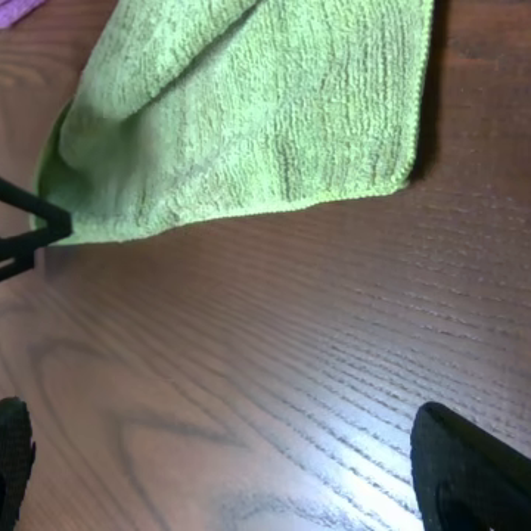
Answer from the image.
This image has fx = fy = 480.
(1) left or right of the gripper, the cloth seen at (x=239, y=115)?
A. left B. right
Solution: B
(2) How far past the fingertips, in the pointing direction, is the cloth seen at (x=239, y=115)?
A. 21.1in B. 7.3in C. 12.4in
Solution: B
